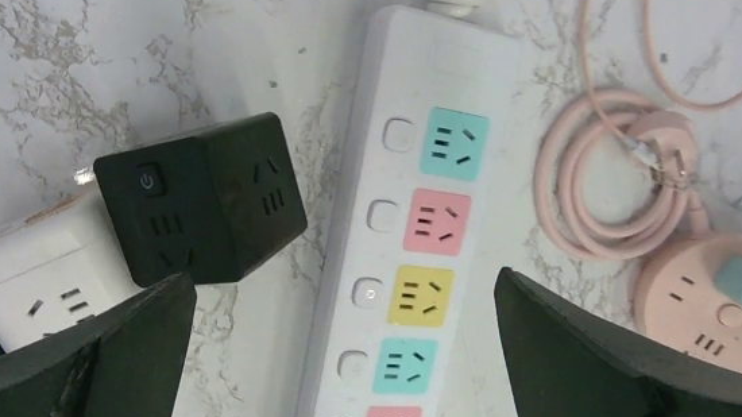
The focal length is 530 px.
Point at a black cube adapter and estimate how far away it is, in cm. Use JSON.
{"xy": [204, 204], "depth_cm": 19.8}
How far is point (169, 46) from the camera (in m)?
0.255
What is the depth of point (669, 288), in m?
0.342
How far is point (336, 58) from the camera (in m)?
0.278
